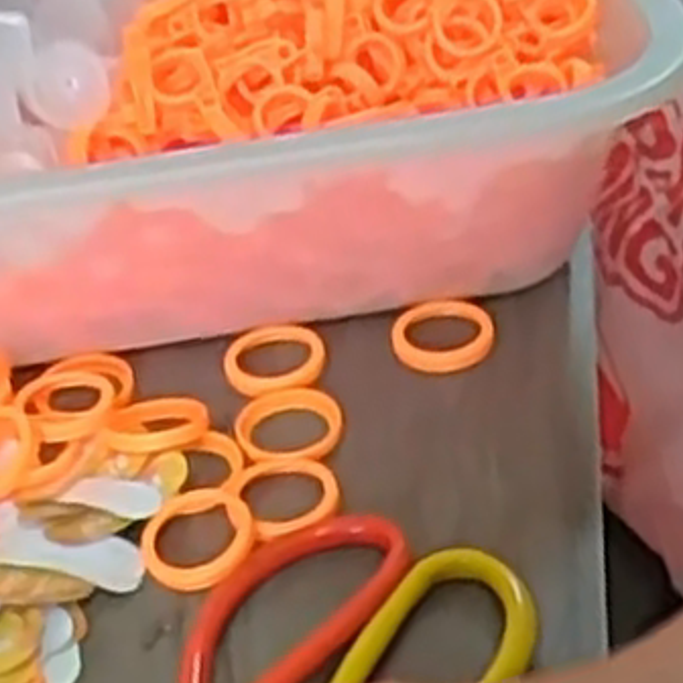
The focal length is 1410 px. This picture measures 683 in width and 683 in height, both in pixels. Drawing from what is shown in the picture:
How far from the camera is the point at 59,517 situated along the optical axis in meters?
0.428

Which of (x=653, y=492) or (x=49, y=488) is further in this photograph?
(x=653, y=492)

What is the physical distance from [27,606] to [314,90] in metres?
0.206

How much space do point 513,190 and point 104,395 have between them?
15.2 centimetres

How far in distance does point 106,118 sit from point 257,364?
10.1 centimetres

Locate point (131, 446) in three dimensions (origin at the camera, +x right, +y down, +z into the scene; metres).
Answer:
(-0.067, 0.034, 0.448)

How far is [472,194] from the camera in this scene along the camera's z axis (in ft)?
1.526

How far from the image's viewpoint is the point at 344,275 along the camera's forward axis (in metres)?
0.484

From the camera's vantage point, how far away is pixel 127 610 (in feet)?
1.326

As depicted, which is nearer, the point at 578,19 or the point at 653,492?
the point at 578,19

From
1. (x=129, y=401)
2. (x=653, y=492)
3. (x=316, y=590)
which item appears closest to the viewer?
(x=316, y=590)

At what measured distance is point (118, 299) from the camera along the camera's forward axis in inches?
19.04

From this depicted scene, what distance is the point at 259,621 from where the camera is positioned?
15.56 inches

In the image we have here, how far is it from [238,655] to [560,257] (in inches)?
7.76

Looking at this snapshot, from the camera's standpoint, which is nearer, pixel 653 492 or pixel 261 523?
pixel 261 523

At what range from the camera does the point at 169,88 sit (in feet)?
1.666

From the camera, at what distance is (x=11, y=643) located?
388 millimetres

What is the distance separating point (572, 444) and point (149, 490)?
0.447 feet

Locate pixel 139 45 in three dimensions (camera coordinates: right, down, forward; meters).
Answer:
(-0.071, -0.103, 0.509)

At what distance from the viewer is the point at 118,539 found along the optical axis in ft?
1.384

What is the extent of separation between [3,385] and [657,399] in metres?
0.336

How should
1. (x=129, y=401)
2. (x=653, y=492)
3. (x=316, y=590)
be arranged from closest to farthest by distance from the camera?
(x=316, y=590)
(x=129, y=401)
(x=653, y=492)

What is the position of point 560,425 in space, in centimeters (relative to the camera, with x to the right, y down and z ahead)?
(7.1, 2.8, 46.2)
